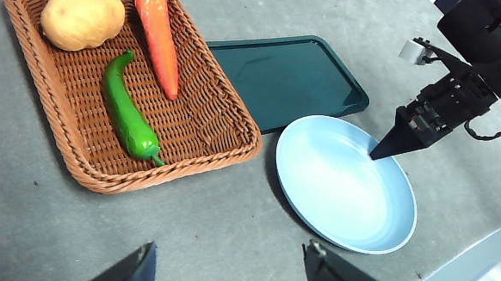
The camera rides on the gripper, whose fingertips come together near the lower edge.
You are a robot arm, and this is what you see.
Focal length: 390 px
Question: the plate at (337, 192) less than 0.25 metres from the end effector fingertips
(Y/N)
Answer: N

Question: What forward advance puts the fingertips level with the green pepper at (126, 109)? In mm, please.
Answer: Approximately 284 millimetres

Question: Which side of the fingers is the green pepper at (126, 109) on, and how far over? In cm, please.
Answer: 10.6 centimetres left

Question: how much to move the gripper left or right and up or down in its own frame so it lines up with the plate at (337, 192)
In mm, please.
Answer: 134 millimetres right / 124 millimetres down

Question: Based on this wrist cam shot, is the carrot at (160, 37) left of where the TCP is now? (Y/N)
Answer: Y

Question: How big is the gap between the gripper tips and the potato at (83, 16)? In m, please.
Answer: Approximately 0.379 metres

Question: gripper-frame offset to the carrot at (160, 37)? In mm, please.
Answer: 83 millimetres left / 62 millimetres up / 373 millimetres forward

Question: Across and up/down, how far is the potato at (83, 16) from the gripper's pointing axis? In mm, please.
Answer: 156 millimetres left / 82 millimetres up

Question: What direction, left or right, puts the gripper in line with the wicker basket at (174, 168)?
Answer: Left

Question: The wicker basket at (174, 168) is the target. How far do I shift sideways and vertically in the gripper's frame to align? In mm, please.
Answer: 52 millimetres left / 46 millimetres down

